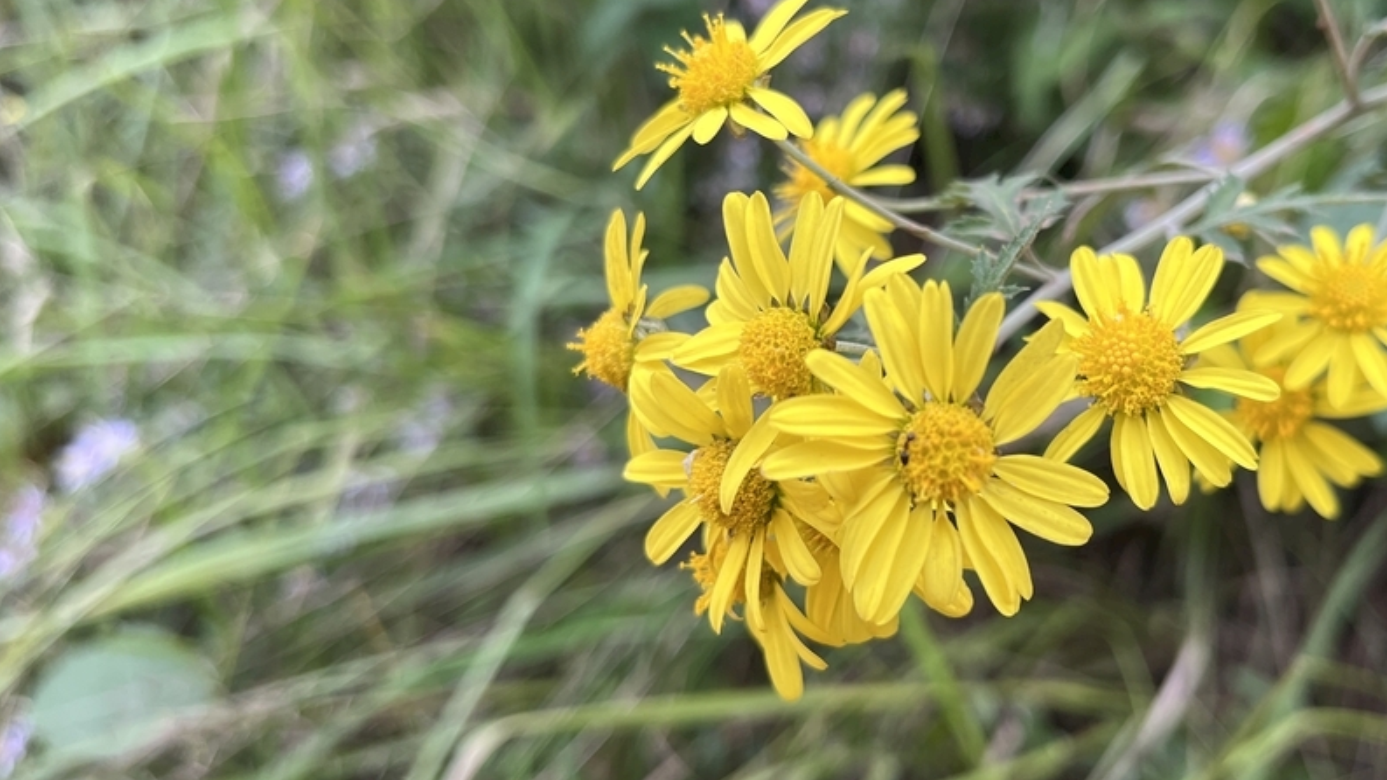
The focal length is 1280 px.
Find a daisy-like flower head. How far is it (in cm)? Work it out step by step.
Pixel: (938, 453)
Edges: (898, 278), (966, 611)
Size in pixels = sqrt((966 - 898)**2 + (611 - 278)**2) = 340 px
Physical size ~ 2.4 cm
Depth = focal length * physical size / size in pixels = 1280 * 2.4 / 340 = 9.0 cm
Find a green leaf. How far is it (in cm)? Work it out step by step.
Pixel: (118, 693)
Edges: (34, 726), (205, 661)
Size in pixels = sqrt((205 - 34)**2 + (726 - 661)**2) = 183 px
Physical size ~ 2.5 cm
Depth = focal length * physical size / size in pixels = 1280 * 2.5 / 183 = 17.5 cm
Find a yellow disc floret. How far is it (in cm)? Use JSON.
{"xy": [1127, 362], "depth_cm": 9.2}
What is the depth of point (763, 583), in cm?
9.7
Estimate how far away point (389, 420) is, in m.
0.203
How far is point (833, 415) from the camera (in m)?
0.086
